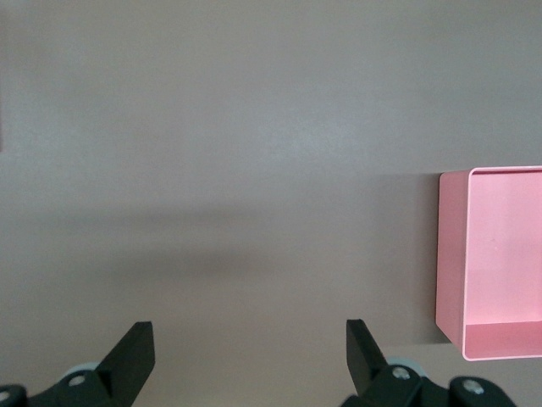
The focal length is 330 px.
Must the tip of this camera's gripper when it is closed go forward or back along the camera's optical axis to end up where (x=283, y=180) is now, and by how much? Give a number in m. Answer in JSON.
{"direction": "forward", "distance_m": 0.433}

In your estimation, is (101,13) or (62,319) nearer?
(101,13)

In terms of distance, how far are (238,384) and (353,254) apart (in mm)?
339

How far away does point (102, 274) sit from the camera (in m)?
0.60

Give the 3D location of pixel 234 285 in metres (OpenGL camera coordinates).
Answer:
(-0.073, -0.151, -0.615)

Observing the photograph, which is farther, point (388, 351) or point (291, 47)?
point (388, 351)

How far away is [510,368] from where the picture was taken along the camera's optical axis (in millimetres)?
659

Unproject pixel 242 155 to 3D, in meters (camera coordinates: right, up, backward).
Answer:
(-0.055, 0.088, -0.589)

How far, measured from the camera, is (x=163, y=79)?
56.8 centimetres

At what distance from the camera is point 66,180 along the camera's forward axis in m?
0.58

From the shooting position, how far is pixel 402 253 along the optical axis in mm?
622

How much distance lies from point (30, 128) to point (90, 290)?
306 millimetres

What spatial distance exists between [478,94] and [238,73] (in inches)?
17.24

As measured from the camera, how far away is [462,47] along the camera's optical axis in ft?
1.92

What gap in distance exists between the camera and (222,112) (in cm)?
57.9

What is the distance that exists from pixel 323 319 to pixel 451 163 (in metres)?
0.38

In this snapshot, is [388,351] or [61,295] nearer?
[61,295]

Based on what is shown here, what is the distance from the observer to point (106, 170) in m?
0.58

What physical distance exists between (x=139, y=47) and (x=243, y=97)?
0.647 ft

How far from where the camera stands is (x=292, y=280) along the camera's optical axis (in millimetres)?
619

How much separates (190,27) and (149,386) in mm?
667

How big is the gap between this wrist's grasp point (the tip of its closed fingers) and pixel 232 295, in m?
0.47

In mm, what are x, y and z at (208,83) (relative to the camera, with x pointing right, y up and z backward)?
(-113, 212, -573)

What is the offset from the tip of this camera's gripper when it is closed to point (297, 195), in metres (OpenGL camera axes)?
(0.056, 0.077, -0.438)

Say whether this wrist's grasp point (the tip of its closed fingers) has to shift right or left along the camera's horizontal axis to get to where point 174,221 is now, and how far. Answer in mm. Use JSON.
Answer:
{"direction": "left", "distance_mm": 170}
